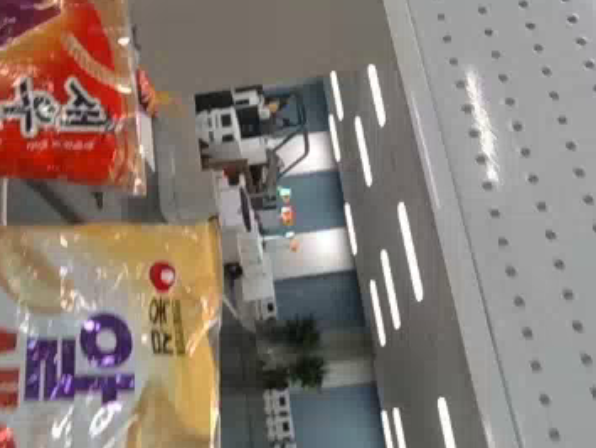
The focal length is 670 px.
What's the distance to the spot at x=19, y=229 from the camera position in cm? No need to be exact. 33 centimetres
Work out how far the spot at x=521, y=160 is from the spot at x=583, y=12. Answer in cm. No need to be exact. 11 centimetres
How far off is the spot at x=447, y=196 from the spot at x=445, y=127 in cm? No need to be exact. 4 centimetres
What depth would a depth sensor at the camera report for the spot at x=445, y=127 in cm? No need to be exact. 39 centimetres
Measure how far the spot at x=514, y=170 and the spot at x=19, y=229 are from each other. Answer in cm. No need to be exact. 27 centimetres
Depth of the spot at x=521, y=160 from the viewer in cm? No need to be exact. 38 centimetres
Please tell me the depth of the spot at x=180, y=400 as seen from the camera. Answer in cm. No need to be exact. 33 centimetres
